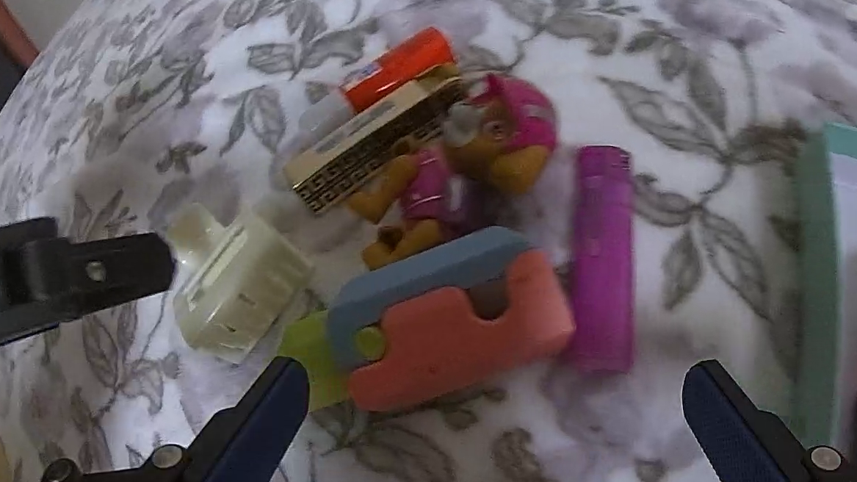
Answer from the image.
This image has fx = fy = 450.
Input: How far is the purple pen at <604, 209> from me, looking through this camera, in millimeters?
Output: 148 mm.
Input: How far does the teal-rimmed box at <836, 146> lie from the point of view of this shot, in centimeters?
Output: 13.4 cm.
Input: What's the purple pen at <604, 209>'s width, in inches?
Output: 0.8 in.
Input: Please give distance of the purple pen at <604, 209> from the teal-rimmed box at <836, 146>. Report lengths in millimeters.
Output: 98 mm.
